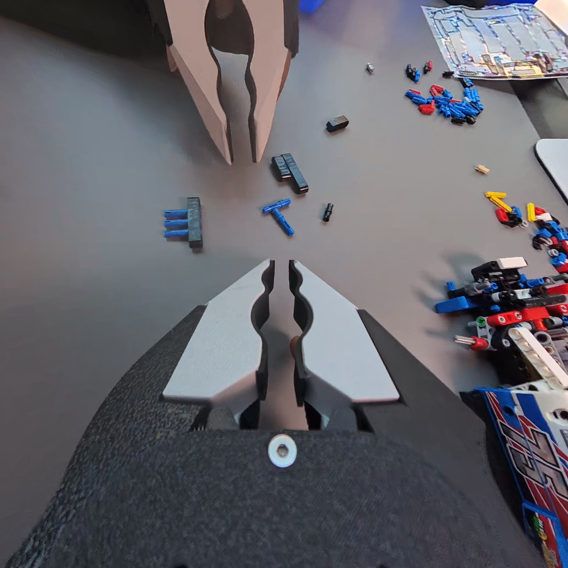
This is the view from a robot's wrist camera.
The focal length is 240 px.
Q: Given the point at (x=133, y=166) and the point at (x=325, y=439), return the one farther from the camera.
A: the point at (x=133, y=166)
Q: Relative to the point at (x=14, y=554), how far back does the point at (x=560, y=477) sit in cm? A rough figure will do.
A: 3 cm
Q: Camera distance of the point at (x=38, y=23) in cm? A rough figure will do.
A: 19 cm
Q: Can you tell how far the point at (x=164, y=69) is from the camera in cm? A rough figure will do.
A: 21 cm
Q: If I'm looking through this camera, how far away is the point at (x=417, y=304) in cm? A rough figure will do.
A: 19 cm
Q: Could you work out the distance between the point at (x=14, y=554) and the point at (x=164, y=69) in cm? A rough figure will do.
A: 32 cm
